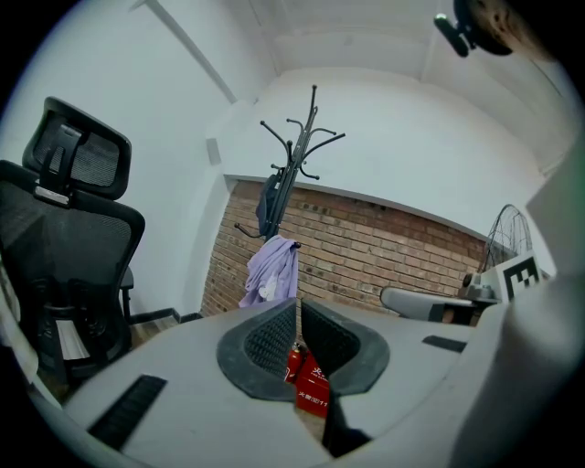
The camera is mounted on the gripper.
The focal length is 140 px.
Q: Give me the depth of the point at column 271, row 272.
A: 0.420 m
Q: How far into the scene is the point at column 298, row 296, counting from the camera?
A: 0.859 m
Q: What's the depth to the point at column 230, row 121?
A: 1.017 m
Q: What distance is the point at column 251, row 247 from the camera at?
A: 1.022 m
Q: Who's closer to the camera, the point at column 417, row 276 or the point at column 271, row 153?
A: The point at column 417, row 276
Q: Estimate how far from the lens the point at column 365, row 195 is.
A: 0.727 m
